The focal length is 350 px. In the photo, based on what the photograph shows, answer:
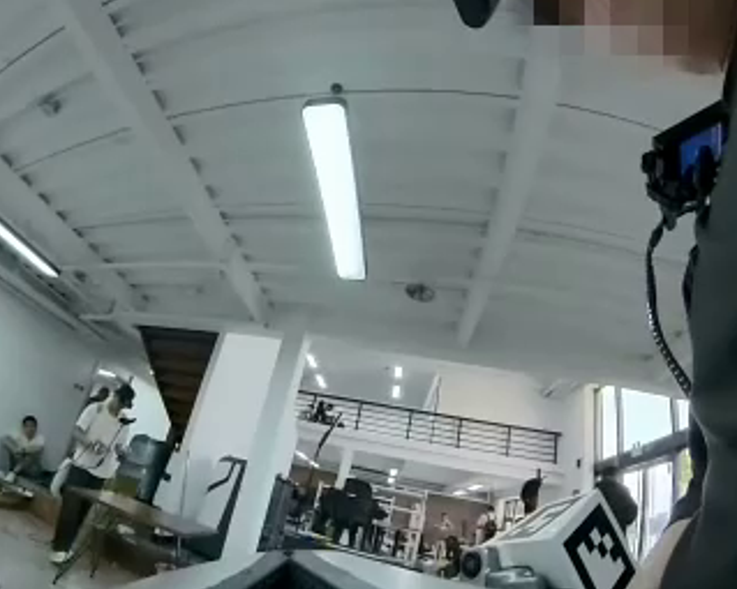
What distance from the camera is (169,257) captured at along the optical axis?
10.014ft

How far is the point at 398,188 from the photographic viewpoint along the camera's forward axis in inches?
87.24

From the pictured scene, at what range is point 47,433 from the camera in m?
3.399

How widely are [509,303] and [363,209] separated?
147.7cm

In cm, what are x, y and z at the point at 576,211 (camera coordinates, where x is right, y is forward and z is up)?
(126.5, 211.8, 53.9)

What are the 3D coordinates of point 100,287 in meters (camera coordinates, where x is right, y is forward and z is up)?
(-3.206, 3.509, 0.244)

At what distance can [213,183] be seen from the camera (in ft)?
7.540

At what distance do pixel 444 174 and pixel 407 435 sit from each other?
15.327ft

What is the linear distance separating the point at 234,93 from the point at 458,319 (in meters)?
2.518

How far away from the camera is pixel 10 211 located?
2.414 metres

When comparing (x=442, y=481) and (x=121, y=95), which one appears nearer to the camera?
(x=121, y=95)

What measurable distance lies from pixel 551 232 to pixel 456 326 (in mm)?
1344

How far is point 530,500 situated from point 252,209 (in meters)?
3.063

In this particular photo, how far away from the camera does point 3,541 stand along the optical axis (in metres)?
1.337

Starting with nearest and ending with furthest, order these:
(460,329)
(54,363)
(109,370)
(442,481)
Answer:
1. (460,329)
2. (54,363)
3. (109,370)
4. (442,481)

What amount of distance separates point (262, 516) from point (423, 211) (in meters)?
2.723

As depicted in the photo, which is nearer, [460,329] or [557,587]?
[557,587]

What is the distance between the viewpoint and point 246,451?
3.550m

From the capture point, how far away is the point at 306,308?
3554 mm

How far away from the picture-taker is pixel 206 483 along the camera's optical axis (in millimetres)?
3011

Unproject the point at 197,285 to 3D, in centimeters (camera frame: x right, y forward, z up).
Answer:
(-176.1, 339.6, 15.6)

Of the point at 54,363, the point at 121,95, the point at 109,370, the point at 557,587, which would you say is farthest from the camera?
the point at 109,370

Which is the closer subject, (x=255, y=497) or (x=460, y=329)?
(x=255, y=497)
